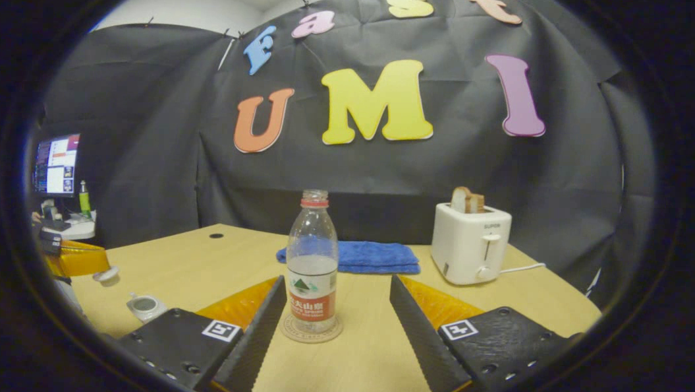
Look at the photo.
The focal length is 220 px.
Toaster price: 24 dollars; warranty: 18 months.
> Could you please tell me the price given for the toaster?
The toaster's price is given as 24 dollars.
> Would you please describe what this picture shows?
A two-jawed gripper faces a clear bottle on a coaster, with a folded blue cloth and a white toaster holding bread behind it, and colorful letters on a black backdrop.
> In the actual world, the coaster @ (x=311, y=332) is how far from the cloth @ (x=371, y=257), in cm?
The distance is about 29.3 centimeters.
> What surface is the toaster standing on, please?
A light wooden table
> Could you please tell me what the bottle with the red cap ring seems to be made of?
It seems to be made of clear plastic.
